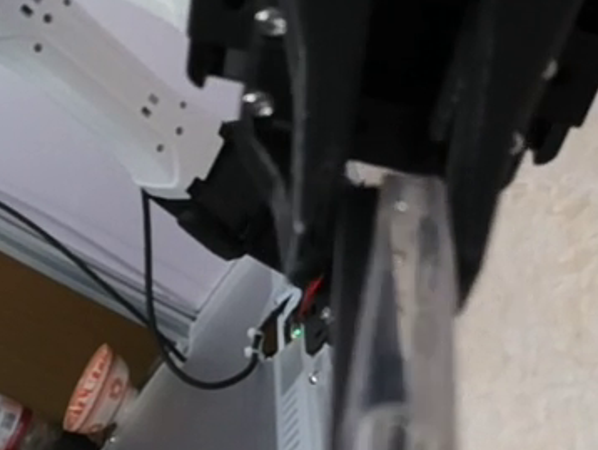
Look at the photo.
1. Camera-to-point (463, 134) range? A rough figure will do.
about 148 millimeters
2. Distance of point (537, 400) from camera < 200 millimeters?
nope
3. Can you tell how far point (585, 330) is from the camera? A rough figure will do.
about 369 millimeters
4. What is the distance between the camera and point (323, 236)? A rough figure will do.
about 135 millimeters
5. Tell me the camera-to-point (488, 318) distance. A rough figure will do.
about 444 millimeters
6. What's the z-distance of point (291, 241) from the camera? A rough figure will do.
about 142 millimeters
